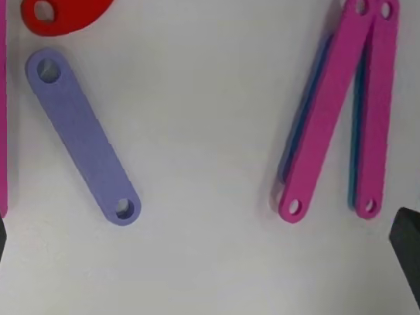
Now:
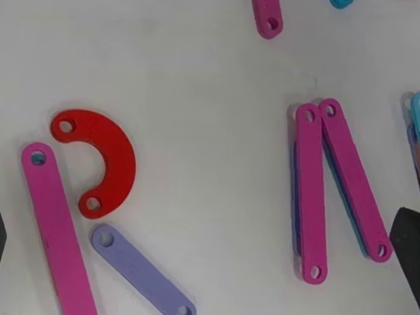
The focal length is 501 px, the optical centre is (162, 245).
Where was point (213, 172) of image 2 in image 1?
[218, 34]
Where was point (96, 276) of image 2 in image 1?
[19, 120]
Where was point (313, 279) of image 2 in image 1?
[289, 214]
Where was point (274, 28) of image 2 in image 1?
out of view
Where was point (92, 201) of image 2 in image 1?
[44, 7]
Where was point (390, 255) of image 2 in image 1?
[378, 216]
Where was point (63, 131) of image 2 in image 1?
out of view
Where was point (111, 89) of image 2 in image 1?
out of view
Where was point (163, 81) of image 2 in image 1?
out of view
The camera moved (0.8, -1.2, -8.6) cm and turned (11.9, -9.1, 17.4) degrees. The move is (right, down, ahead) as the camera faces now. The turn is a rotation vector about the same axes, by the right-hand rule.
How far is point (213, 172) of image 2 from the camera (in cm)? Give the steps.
Match in image 1: (218, 34)
Lens distortion: small
Corrected for the turn = (218, 34) rotated by (-11.9, 9.1, -17.4) degrees = (245, 126)
Parallax in y = 126 − 172 = -46 px
Pixels from centre = 126 − 245 = -119 px
Depth = (focal length × move down − pixels from centre × move ahead) / parallax = (501 × (-1.2) − (-119) × (-8.6)) / (-46) = (-601.2 − 1023.4) / (-46) = -1624.6 / (-46) = 35.3 cm
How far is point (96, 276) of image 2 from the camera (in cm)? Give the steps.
Match in image 1: (19, 120)
Lens distortion: small
Corrected for the turn = (19, 120) rotated by (-11.9, 9.1, -17.4) degrees = (90, 261)
Parallax in y = 261 − 276 = -15 px
Pixels from centre = 261 − 245 = 16 px
Depth = (focal length × move down − pixels from centre × move ahead) / parallax = (501 × (-1.2) − 16 × (-8.6)) / (-15) = (-601.2 − (-137.6)) / (-15) = -463.6 / (-15) = 30.9 cm
